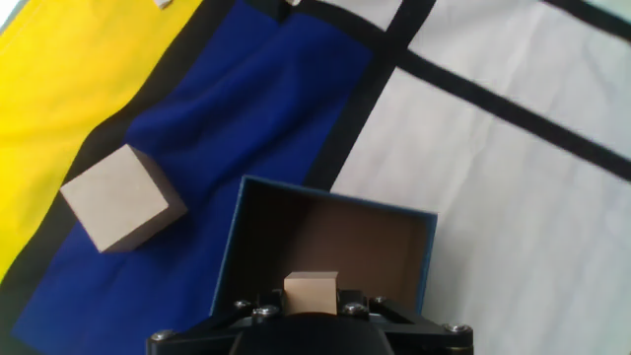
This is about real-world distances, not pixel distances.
Could you work out the distance between the point at <238, 95> and the point at <546, 121>?
Answer:
roughly 0.277 m
The point at <11, 74> is less than 0.18 m from camera, true? (Y/N)
Answer:
N
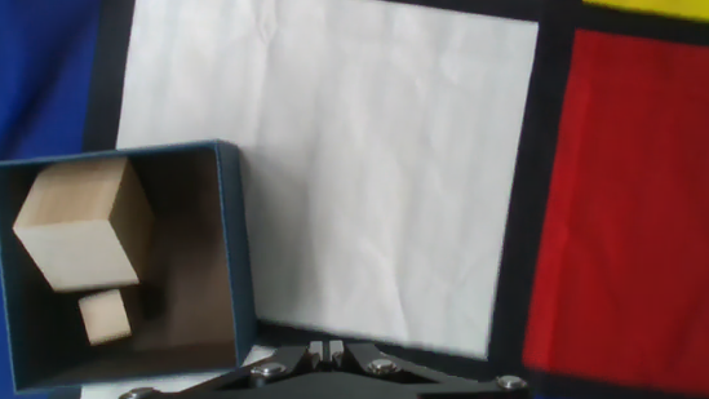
Could you work out the distance between the point at <258, 27> and the point at <567, 36>?
Answer:
roughly 0.222 m
The point at <486, 60> is less than 0.3 m from camera, true? (Y/N)
Answer:
N
